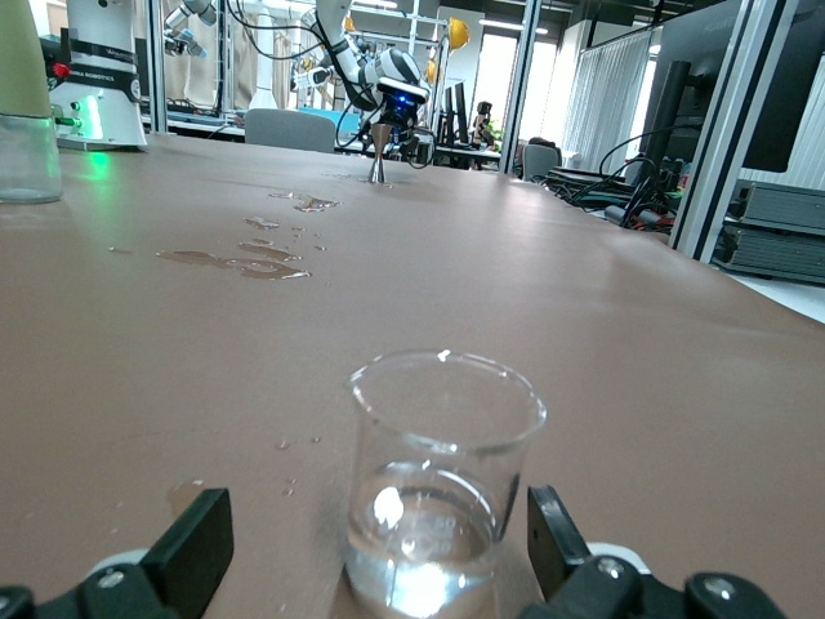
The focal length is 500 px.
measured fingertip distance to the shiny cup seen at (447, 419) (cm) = 7.0
